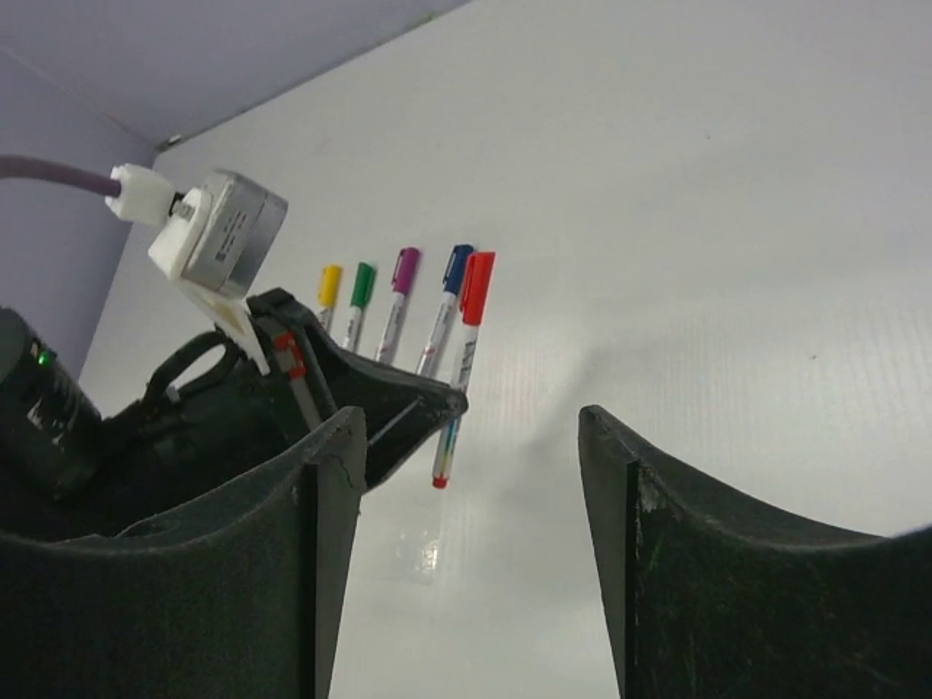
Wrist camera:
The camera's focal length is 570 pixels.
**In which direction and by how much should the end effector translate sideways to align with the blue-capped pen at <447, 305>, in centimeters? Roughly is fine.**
left by 2

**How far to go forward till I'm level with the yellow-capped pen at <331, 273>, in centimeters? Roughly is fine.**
30

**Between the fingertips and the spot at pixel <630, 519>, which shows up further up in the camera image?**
the fingertips

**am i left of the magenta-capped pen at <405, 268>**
no

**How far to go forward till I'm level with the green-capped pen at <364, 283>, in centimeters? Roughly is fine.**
27

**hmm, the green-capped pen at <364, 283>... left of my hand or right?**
left

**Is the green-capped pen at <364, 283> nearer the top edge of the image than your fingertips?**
yes

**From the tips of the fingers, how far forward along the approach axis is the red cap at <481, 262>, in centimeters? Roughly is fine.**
16

